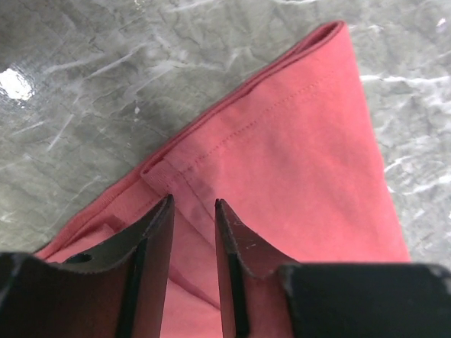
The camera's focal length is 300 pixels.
Give the along-axis distance from the fingertip plane to the red fabric at <285, 148>.
About 0.036 m.
distance left right from fingers to the red fabric at <285, 148>?
0.051 m right.
